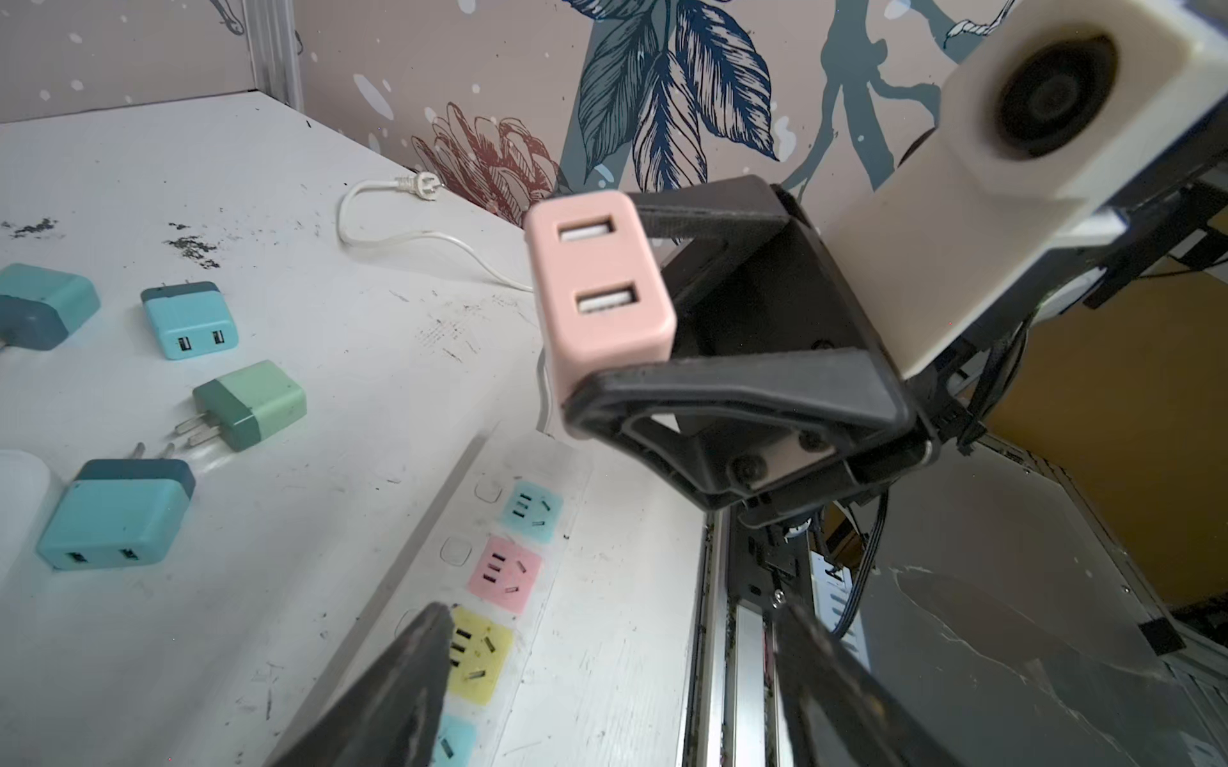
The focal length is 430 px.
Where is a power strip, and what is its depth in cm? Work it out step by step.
Pixel: (504, 574)
Edges: (415, 556), (537, 626)
Size in the image = sqrt((537 - 415)**2 + (626 - 556)**2) = 141 px
Physical size ~ 7.8 cm
Depth = focal length * physical size / size in the image = 430 * 7.8 / 141 = 23.8 cm
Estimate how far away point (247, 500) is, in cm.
25.8
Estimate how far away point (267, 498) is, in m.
0.263
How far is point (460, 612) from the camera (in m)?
0.231
